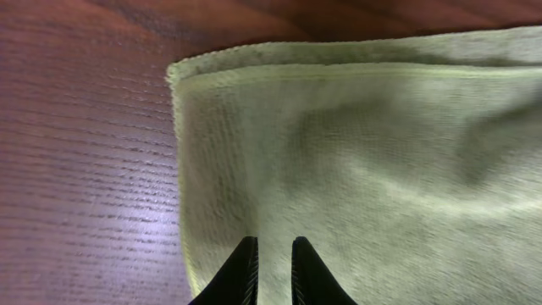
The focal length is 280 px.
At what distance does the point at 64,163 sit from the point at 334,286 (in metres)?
0.110

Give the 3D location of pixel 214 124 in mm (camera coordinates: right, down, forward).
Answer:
(-24, -11, 112)

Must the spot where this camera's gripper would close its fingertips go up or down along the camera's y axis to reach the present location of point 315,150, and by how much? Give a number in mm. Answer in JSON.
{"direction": "up", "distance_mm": 35}

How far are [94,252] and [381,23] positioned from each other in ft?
0.514

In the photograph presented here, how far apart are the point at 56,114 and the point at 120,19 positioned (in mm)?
44

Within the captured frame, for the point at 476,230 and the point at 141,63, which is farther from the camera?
the point at 476,230

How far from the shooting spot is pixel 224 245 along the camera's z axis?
11.7 centimetres

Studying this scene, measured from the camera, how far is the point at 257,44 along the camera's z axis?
0.109m

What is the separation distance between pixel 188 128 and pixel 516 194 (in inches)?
6.02

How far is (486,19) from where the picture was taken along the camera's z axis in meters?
0.121

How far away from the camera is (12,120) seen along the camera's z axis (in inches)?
4.04

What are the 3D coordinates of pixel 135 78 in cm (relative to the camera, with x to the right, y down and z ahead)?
(-5.3, -2.9, 10.6)

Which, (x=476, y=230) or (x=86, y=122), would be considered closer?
(x=86, y=122)

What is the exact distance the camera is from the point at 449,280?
13.7cm

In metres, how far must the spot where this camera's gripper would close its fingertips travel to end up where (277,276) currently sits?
0.035

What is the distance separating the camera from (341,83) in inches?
4.43

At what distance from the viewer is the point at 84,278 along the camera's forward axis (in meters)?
0.119

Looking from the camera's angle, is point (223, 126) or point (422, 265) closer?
point (223, 126)

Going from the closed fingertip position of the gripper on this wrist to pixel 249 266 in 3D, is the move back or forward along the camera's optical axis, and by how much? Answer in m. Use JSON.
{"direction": "back", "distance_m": 0.024}

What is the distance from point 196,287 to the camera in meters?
0.124

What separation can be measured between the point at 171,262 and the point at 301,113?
87 millimetres

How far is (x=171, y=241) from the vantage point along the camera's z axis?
12.1 cm

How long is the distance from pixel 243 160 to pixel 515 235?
142mm

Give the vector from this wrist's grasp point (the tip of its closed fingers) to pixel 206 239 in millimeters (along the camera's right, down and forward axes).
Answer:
(-28, 3, 22)

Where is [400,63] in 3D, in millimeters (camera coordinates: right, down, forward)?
(54, -38, 116)
